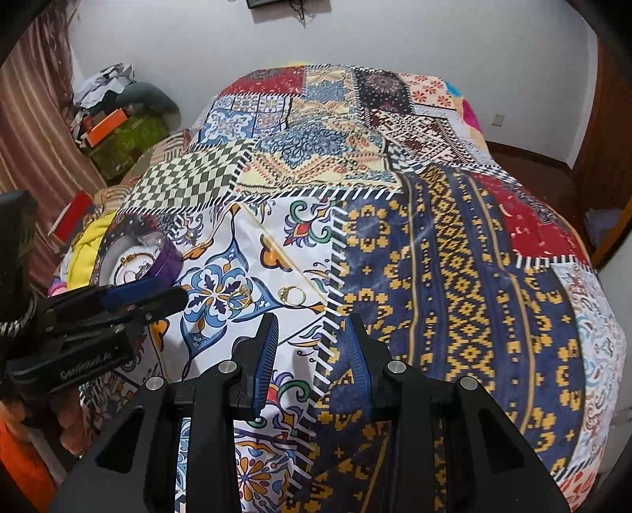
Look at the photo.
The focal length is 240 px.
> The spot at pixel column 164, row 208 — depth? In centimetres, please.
28.5 cm
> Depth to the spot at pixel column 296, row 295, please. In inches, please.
7.6 in
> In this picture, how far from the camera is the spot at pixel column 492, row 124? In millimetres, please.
1058 mm
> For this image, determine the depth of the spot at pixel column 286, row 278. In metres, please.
0.202 m
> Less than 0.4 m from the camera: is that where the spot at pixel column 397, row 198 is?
yes
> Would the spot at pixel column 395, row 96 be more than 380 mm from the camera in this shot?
yes
